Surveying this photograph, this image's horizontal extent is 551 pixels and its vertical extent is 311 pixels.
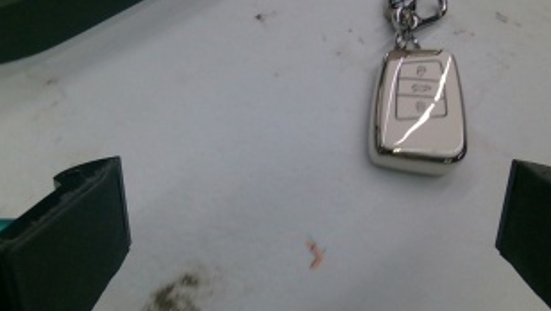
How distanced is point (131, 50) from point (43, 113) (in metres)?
0.054

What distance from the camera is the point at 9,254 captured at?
0.055 m

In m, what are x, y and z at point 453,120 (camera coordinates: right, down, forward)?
(0.079, -0.015, 0.172)

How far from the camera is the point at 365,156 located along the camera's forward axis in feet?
0.592

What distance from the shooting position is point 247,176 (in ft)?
0.566

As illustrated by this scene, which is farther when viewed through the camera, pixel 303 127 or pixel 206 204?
pixel 303 127

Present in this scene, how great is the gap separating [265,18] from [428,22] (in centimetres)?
9.4

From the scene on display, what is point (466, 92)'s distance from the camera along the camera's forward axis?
203mm

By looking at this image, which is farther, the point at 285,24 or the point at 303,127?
the point at 285,24

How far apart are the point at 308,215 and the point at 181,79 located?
9.5 cm

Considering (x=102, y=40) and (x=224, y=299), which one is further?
(x=102, y=40)

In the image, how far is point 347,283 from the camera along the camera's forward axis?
5.97 inches

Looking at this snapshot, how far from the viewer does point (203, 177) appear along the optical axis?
171 mm

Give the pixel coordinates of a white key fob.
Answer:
(417,113)

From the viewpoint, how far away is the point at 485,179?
0.177m

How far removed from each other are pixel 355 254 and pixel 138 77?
0.135 meters

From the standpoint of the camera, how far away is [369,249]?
0.521 ft

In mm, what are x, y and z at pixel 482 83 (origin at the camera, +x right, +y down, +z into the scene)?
(110, -39, 206)
